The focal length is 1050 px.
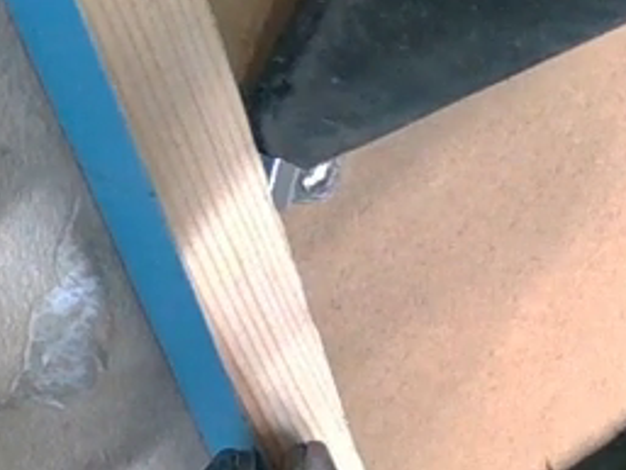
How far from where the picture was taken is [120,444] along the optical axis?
0.498 feet

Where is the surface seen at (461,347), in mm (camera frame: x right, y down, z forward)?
(26, 20, 181)

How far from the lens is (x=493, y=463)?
0.198m

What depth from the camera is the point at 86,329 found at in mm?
142

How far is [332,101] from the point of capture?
0.133m

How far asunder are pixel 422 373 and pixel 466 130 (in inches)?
1.66

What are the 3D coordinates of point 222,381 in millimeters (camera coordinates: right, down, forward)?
(-12, 20, 139)

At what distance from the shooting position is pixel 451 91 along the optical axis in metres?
0.138

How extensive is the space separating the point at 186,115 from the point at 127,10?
0.014 meters

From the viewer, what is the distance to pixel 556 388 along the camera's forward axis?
8.03 inches

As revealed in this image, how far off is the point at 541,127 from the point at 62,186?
0.270 ft

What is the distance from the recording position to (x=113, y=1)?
113mm

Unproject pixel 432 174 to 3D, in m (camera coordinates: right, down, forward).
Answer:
(0.018, -0.009, 0.163)

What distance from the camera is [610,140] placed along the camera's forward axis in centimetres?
18.8

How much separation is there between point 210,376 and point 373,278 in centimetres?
3.3

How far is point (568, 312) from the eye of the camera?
0.198 m
